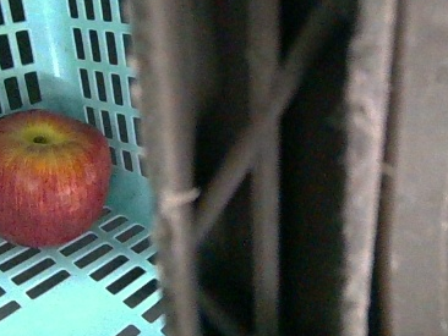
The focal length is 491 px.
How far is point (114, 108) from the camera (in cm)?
29.3
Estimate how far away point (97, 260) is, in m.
0.278
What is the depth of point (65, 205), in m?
0.264
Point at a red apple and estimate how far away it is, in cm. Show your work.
Location: (37, 176)
Opposite edges: (17, 243), (54, 113)
Apparent size = sqrt((54 - 17)^2 + (243 - 113)^2) = 135 px
Actual size: about 7.4 cm
Distance from the camera = focal length * actual size / apparent size = 491 * 7.4 / 135 = 26.9 cm
